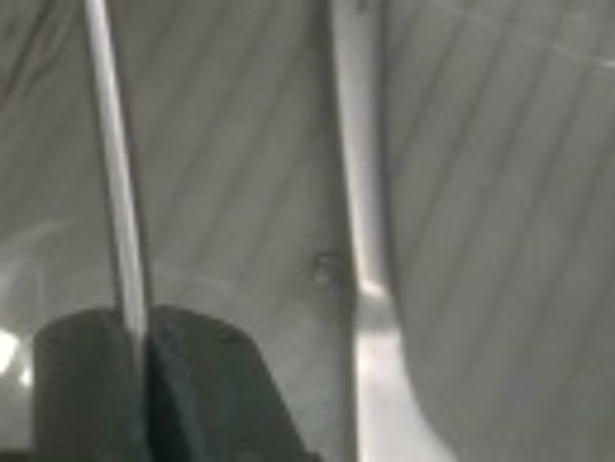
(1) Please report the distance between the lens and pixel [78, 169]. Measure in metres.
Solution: The distance from the camera to pixel [78, 169] is 0.231 m.
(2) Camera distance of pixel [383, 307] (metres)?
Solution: From where the picture was taken, pixel [383, 307] is about 0.229 m away.
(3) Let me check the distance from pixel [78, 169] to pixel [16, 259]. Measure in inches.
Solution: Pixel [78, 169] and pixel [16, 259] are 1.0 in apart.
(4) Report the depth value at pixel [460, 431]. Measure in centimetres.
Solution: Seen from the camera, pixel [460, 431] lies at a depth of 22.9 cm.
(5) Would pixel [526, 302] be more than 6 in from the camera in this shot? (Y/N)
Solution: Y
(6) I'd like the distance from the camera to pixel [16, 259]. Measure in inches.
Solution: Pixel [16, 259] lies at roughly 8.7 in from the camera.
